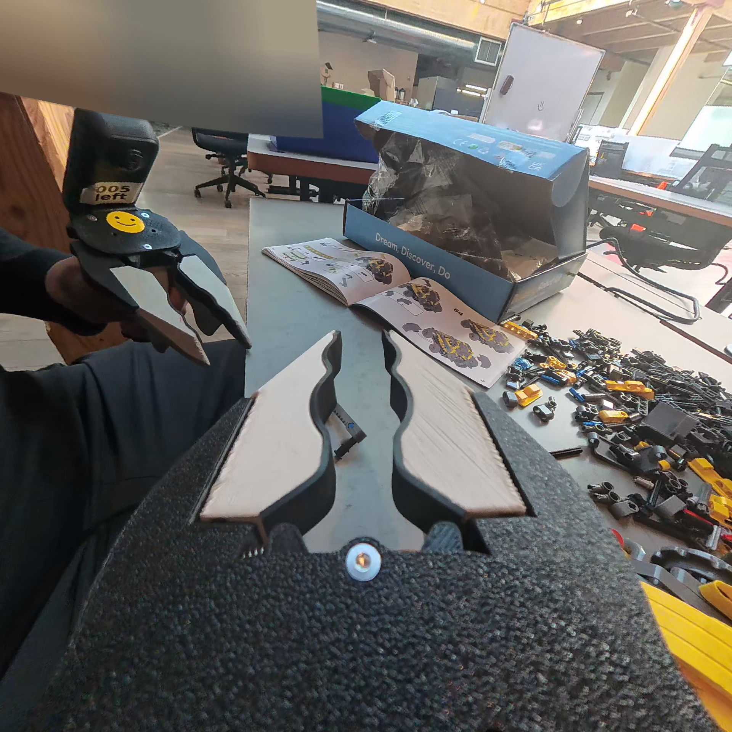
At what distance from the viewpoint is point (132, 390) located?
0.36 m

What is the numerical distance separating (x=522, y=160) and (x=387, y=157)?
0.22 meters

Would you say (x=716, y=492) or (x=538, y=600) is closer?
(x=538, y=600)

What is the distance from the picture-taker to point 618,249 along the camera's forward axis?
1.965 feet

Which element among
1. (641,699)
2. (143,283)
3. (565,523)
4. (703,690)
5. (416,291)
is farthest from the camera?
(416,291)

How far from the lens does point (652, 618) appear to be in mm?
49

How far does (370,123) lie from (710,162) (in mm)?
2887

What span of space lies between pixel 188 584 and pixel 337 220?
2.187 ft

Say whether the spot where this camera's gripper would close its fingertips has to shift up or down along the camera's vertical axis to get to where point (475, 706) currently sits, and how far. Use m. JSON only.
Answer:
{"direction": "down", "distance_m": 0.056}

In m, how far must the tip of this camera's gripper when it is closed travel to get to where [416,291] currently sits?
0.26

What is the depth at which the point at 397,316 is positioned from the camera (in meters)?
0.34

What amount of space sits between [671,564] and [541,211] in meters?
0.33

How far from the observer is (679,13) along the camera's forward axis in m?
4.45

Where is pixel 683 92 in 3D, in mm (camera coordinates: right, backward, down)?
(4906, -4753, -4240)

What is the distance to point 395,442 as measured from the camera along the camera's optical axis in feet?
0.26

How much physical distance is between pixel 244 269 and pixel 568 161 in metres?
1.97

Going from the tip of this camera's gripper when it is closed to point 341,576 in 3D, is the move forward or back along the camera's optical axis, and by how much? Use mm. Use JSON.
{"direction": "back", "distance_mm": 103}

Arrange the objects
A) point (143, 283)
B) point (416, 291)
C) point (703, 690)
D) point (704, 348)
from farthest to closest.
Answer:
point (704, 348) > point (416, 291) > point (143, 283) > point (703, 690)

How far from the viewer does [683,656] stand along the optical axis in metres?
0.11

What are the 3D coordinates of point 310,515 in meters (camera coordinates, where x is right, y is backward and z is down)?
(-0.013, -0.071, 0.034)

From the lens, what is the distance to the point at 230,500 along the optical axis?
6.5 cm

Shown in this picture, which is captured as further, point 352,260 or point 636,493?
point 352,260

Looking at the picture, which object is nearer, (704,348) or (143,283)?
(143,283)

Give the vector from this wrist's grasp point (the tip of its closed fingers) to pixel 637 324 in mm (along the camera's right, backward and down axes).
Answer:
(391, -289, -46)

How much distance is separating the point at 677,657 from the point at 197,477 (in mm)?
175

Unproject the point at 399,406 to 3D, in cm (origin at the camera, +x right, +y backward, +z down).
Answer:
(1.2, -10.6, 1.4)

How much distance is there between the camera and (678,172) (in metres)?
3.34
